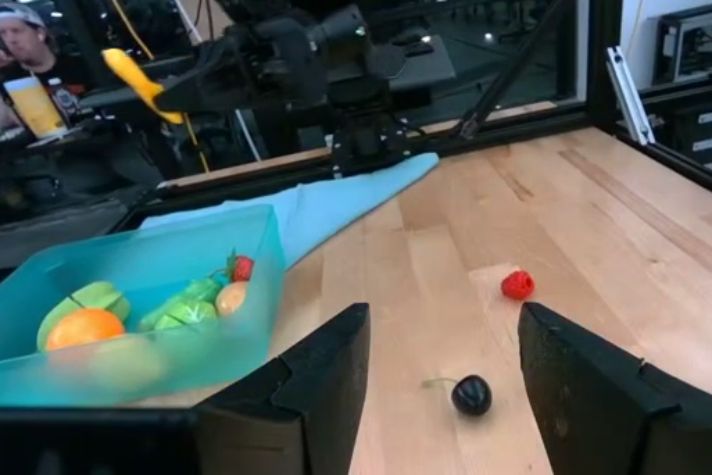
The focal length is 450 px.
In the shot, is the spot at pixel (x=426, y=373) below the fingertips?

Yes.

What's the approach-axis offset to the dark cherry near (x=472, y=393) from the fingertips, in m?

For the fingertips to be even with the dark cherry near (x=472, y=393), the arm must advance 0.134 meters.

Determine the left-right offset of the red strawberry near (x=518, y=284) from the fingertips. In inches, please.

The lateral move that lines the hand up with the red strawberry near (x=518, y=284) is 3.2 inches right.

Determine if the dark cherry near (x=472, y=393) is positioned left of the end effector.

No.

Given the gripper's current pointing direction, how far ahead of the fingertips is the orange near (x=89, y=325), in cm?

Measured along the approach axis, the fingertips are short of the orange near (x=89, y=325) by 22.4 centimeters.

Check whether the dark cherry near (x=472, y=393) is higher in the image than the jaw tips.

No.

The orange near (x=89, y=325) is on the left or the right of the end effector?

Compared with the jaws, the orange near (x=89, y=325) is off to the left.

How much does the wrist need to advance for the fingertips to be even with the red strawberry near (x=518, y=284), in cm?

The red strawberry near (x=518, y=284) lies ahead of the gripper tips, along the gripper axis, by 23.8 centimeters.

